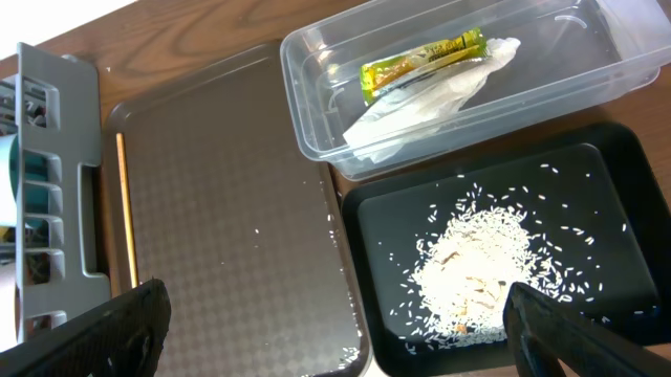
[request] How far apart are the fingertips and the black tray at x=613, y=198?
[reply] 13.8 inches
